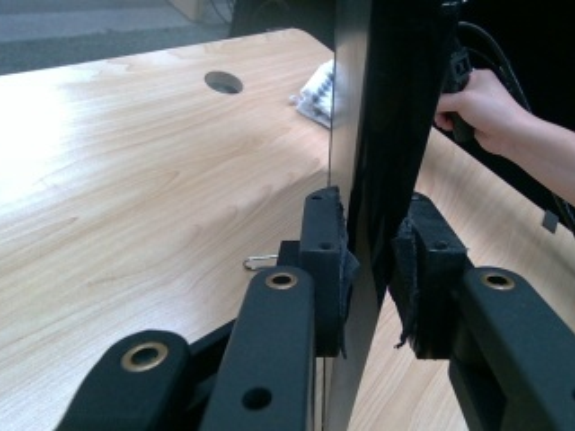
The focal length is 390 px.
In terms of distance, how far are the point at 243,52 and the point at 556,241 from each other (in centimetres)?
51.3

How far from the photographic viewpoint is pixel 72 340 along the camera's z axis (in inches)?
10.51

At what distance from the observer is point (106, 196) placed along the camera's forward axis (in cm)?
34.6

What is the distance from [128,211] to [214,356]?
29.6 centimetres

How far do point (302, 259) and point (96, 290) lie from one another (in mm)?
257

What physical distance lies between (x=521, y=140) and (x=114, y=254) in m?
0.399

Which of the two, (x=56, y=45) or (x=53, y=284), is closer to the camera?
(x=53, y=284)

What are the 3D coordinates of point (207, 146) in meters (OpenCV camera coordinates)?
(-0.083, -0.073, 0.422)

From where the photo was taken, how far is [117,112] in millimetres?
417

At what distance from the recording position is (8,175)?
33.3cm

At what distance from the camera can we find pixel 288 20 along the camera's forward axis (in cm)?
143.1

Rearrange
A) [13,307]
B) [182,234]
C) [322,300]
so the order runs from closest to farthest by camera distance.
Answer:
1. [322,300]
2. [13,307]
3. [182,234]

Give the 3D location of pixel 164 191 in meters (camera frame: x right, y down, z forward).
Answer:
(-0.111, -0.022, 0.367)

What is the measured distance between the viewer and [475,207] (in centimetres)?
49.6

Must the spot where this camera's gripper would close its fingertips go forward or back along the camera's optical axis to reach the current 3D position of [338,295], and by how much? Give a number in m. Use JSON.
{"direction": "back", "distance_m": 0.028}

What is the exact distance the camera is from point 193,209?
0.363 m

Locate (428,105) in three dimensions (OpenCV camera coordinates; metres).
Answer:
(0.026, -0.020, 0.068)

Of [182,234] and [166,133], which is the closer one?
[182,234]

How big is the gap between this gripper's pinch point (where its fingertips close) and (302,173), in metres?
0.331

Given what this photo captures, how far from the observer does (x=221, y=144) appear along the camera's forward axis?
16.97 inches

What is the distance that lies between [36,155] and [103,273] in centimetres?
13.3

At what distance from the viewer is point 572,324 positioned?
406 mm

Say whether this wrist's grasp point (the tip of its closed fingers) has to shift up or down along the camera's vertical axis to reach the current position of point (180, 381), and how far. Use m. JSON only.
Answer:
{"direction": "down", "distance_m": 0.023}

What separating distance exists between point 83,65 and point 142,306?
0.302m

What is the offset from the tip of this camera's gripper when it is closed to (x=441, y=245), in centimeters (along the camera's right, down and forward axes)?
(1.2, 0.4, -3.1)

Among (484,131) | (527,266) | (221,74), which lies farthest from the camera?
(221,74)

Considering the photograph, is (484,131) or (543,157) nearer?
(543,157)
